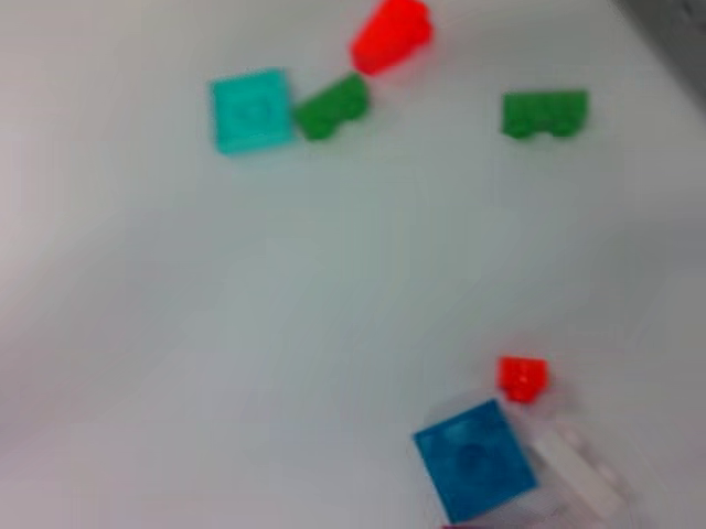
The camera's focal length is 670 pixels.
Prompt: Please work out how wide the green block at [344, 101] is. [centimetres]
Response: 1.4 cm

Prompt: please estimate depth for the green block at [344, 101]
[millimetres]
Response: 274 mm

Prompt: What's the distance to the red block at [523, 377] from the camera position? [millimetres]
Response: 230 mm

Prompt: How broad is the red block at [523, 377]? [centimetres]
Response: 1.6 cm

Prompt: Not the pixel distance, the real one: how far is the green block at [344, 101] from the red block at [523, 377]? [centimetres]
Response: 13.0 cm

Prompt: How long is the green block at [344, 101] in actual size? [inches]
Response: 1.2 in

